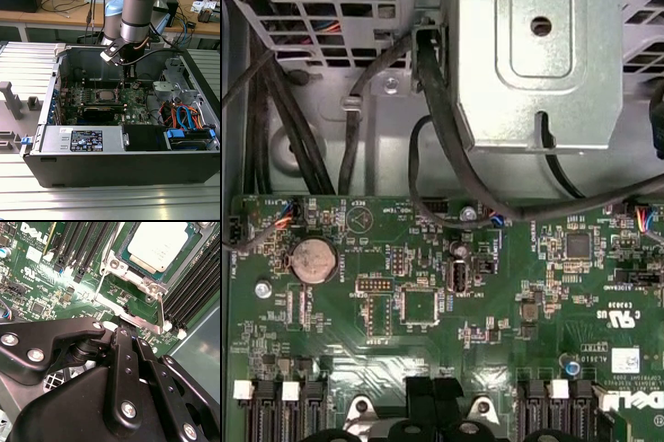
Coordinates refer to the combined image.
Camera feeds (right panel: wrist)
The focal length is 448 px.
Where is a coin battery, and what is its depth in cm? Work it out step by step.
Pixel: (311, 259)
Edges: (297, 244), (330, 277)
Size in the image = √((330 − 297)² + (277 − 244)²) = 47 px
True size ≈ 2.1 cm
Distance from the camera = focal length × true size ÷ size in the image = 448 × 2.1 ÷ 47 = 20.0 cm
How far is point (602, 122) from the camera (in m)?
0.128
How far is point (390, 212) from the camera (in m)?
0.209
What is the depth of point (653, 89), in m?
0.227
